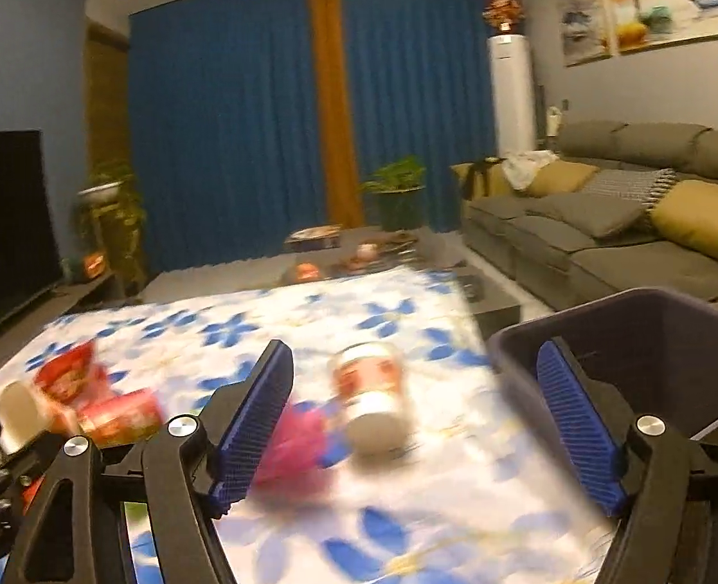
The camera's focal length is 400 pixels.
Between the spot at pixel (272, 94) and the spot at pixel (377, 174), which is at greater depth? Format: JSON
Answer:
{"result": "spot at pixel (272, 94)"}
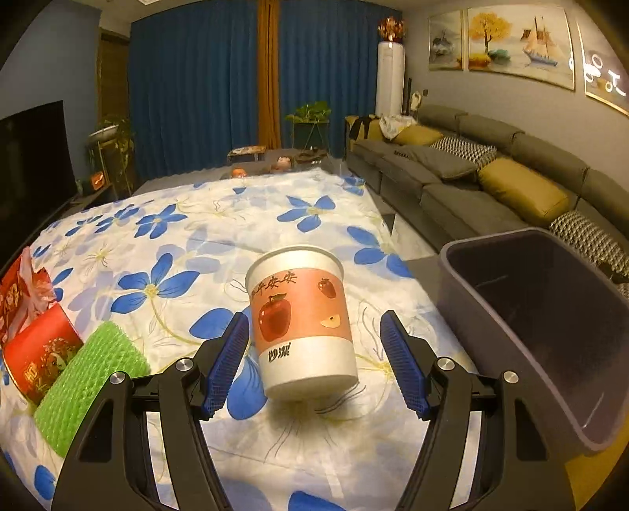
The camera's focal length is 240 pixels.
Between the spot at pixel (262, 61) and the spot at pixel (438, 66), which is at greater depth? Format: JSON
Answer:
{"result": "spot at pixel (262, 61)"}
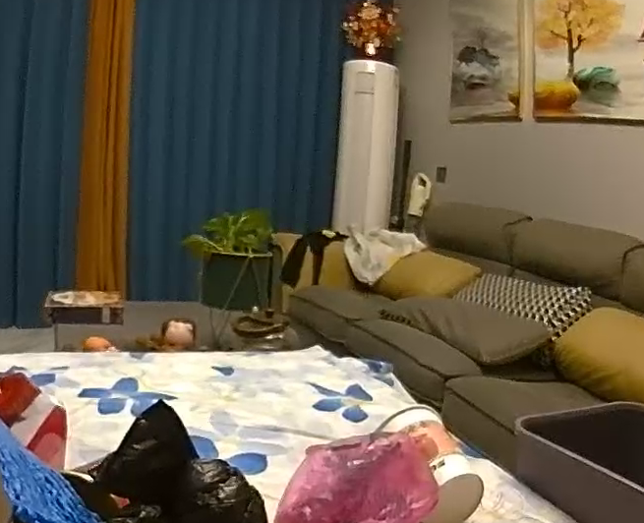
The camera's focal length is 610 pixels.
Between the spot at pixel (589, 199) and the spot at pixel (53, 303), which is at greater depth? Format: JSON
Answer:
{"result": "spot at pixel (589, 199)"}
